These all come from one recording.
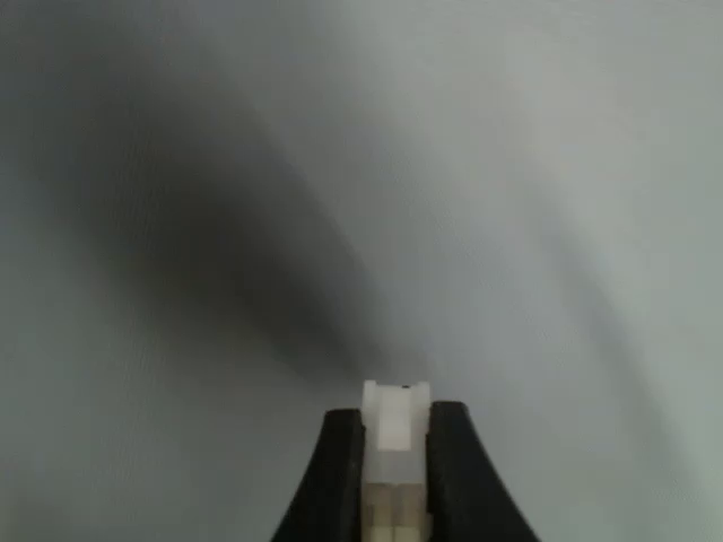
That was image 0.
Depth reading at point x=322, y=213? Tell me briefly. 0.131m or so.
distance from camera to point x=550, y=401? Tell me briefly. That's 0.148m.
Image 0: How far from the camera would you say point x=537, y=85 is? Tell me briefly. It's roughly 0.122m from the lens.
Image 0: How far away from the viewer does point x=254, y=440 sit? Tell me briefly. 0.151m, roughly.
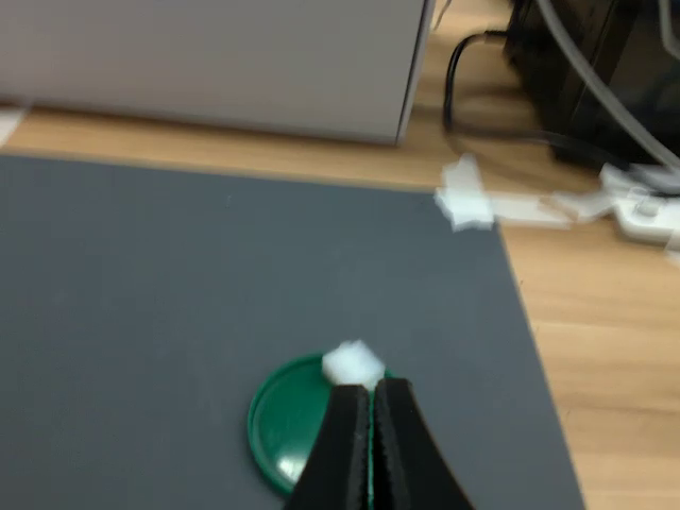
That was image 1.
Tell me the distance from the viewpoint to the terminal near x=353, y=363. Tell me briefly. Maybe 0.339m.
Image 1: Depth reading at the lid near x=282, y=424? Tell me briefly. Estimated at 0.310m.
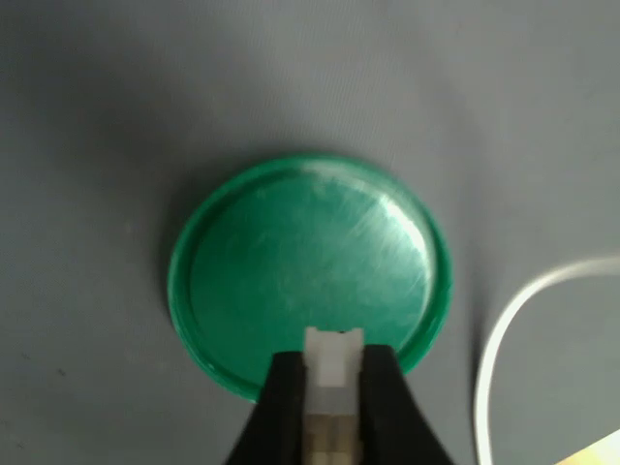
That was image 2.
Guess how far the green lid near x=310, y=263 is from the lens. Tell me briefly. Maybe 0.180m.
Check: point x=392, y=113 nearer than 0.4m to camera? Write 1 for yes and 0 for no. 1
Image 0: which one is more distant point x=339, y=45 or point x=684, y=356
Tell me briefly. That would be point x=684, y=356.
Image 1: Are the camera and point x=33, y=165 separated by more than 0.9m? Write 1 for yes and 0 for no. 0
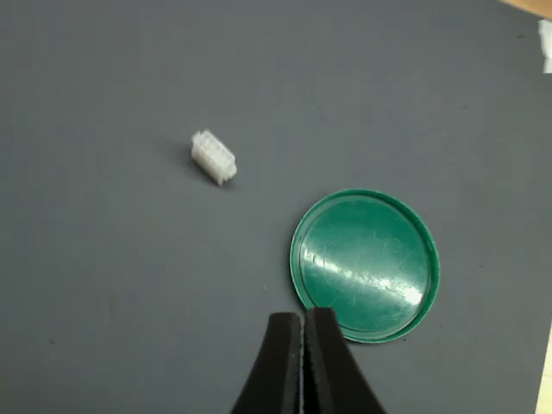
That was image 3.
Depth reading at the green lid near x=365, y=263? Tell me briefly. Around 0.296m.
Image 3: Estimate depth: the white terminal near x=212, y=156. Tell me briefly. Estimated at 0.282m.
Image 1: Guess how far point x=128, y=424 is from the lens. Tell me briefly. I'd estimate 0.306m.
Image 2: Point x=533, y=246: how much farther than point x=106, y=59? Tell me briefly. By about 0.025m.
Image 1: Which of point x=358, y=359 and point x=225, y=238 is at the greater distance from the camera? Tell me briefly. Farther: point x=225, y=238
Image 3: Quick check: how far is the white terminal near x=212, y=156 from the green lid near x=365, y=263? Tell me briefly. About 0.104m, straight-line.
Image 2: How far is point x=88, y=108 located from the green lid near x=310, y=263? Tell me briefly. Best guess: 0.077m.
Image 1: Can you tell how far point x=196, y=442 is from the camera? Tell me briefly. Looks like 0.302m.
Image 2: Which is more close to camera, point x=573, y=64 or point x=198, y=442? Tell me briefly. The closer one is point x=573, y=64.
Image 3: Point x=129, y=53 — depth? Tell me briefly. Around 0.318m.
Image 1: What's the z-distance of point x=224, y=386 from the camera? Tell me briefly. Looks like 0.327m.
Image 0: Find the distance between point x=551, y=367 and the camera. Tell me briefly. 0.145m, roughly.
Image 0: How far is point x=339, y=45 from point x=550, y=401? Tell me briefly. Around 0.085m, point to point.
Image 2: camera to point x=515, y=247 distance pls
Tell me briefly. Roughly 0.184m.
